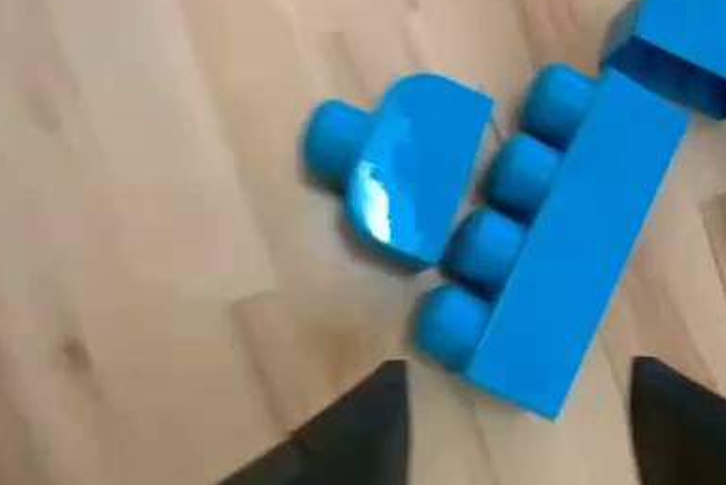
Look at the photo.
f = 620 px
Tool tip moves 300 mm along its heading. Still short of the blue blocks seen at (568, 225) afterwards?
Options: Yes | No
No

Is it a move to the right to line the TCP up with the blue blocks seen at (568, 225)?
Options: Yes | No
Yes

